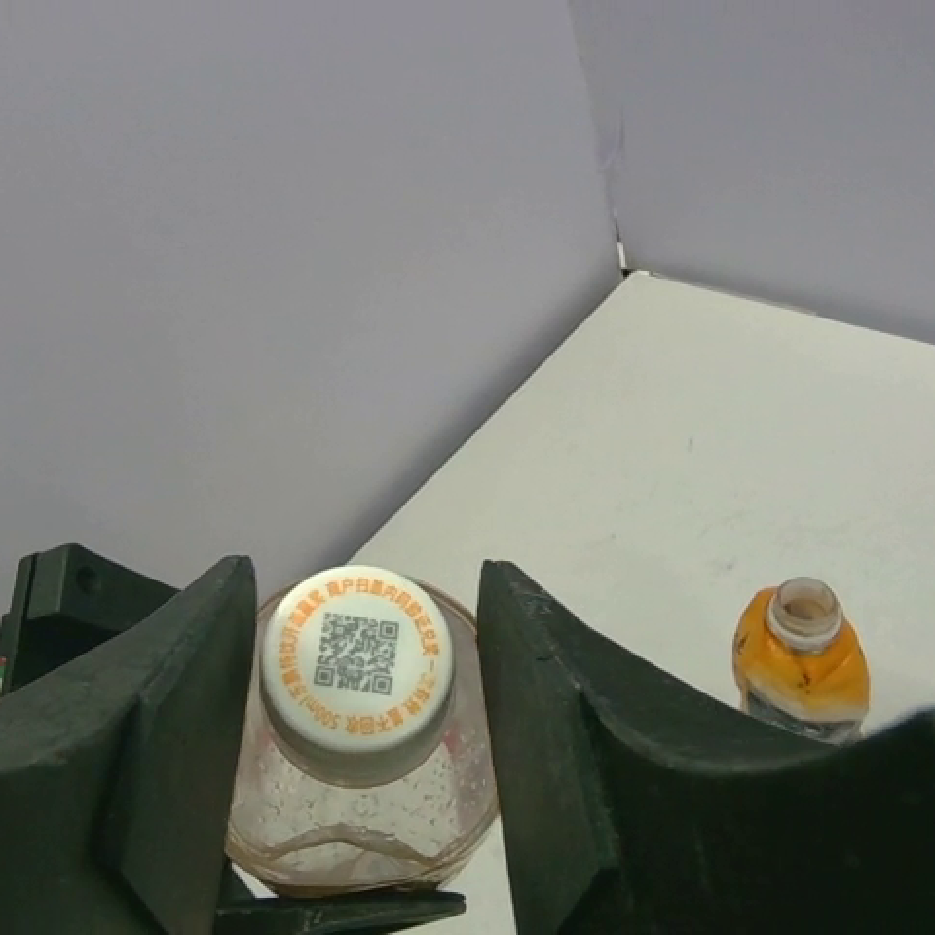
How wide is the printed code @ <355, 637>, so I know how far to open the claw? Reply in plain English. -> Side to side, the width of the printed code @ <355, 637> is about 1.1 centimetres.
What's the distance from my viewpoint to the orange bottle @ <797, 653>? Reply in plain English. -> In camera coordinates, the orange bottle @ <797, 653> has a depth of 39.4 centimetres.
